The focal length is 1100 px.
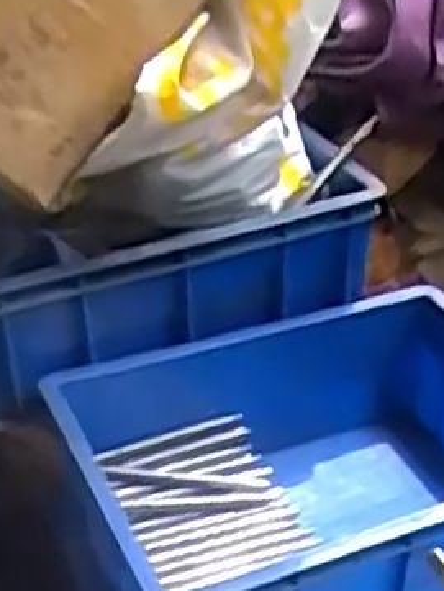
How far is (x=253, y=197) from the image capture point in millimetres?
1014

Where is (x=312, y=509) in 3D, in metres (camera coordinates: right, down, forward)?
(0.084, 0.200, 1.004)

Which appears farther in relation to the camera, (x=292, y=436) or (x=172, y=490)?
(x=292, y=436)

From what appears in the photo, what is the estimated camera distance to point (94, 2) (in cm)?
81.7

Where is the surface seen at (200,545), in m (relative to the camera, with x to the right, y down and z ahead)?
(-0.019, 0.216, 0.930)

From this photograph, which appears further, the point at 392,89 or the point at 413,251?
the point at 413,251

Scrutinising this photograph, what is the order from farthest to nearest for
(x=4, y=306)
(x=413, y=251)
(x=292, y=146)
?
1. (x=413, y=251)
2. (x=292, y=146)
3. (x=4, y=306)

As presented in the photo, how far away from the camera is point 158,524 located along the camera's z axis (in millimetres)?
929

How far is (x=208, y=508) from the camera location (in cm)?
94.5

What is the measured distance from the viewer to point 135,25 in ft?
2.818

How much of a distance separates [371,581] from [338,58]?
0.502 m

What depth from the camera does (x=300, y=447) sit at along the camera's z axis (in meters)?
1.056

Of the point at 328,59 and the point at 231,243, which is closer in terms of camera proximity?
the point at 231,243

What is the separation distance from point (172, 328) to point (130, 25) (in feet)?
0.866

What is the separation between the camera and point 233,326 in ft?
3.303

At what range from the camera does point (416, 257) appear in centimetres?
125.3

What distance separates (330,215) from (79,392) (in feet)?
0.880

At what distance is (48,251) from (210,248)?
13.3cm

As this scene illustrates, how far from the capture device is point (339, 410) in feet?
3.451

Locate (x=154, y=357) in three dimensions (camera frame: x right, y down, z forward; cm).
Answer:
(-5.9, 5.5, 96.3)

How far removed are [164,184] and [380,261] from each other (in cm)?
36.3

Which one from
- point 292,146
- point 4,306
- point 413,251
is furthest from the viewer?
point 413,251

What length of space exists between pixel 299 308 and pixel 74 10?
1.128 ft
